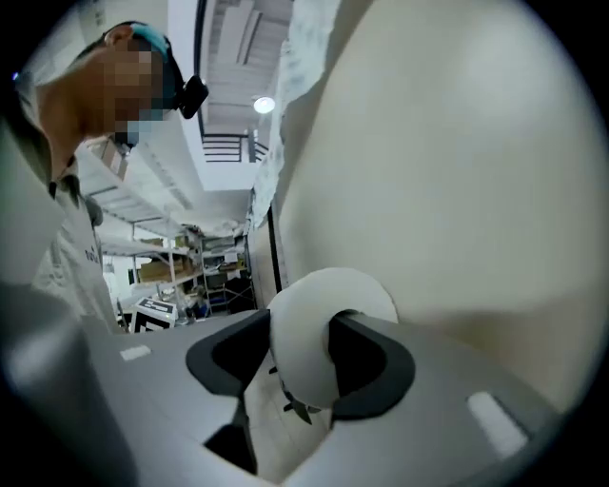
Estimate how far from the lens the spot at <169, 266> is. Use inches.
56

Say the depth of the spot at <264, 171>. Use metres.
0.81

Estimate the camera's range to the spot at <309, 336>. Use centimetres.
9

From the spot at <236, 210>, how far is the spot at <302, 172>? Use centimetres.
332

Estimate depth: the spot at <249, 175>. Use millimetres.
2497

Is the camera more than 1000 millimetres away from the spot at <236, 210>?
Yes

